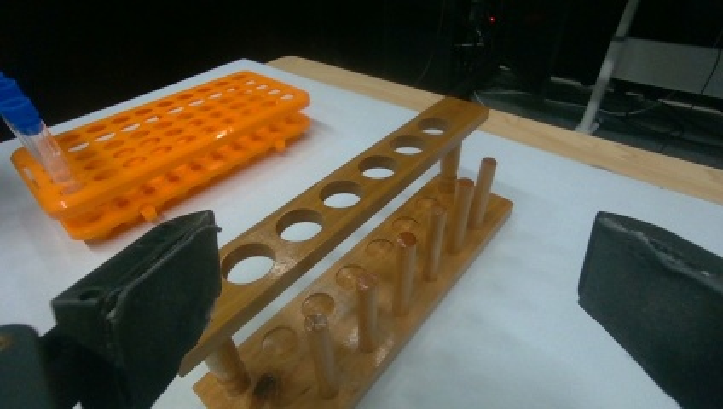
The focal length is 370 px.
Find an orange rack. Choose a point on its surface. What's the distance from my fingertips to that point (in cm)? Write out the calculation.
Where the fingertips would meet: pixel (390, 225), depth ≈ 11.2 cm
Orange rack: pixel (149, 154), depth ≈ 30.6 cm
Ahead = object depth − fingertip depth = 30.6 − 11.2 = 19.4 cm
Right of the fingertips ≈ -18.4 cm
Down from the fingertips ≈ -4.8 cm
Straight-line distance = √(ahead² + right² + down²) = √(19.4² + (-18.4)² + (-4.8)²) = 27.2 cm
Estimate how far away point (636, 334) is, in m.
0.072
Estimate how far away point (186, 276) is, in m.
0.073
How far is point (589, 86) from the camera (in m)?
1.938
